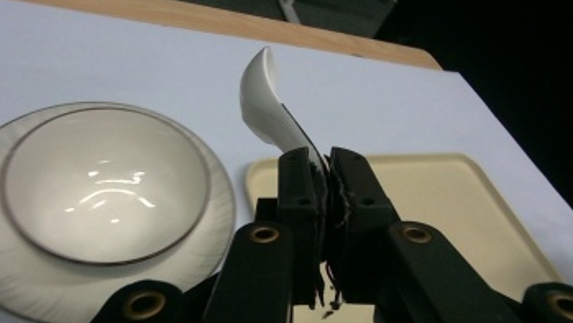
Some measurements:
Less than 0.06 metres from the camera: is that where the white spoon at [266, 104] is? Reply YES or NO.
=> NO
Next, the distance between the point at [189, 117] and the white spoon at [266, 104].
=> 24.6 centimetres
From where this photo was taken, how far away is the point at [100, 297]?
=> 21.9 centimetres
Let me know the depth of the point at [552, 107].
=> 97.8 centimetres
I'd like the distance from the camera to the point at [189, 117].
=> 36.8 centimetres
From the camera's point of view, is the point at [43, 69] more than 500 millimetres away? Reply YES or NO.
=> NO
